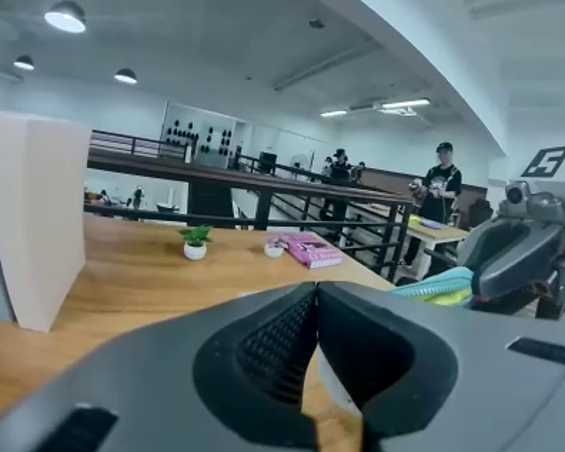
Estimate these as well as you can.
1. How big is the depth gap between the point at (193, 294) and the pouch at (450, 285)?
0.35 m
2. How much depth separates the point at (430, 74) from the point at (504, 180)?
1.66 m
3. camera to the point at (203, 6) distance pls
2.29 m
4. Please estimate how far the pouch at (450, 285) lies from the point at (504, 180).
5.25 m
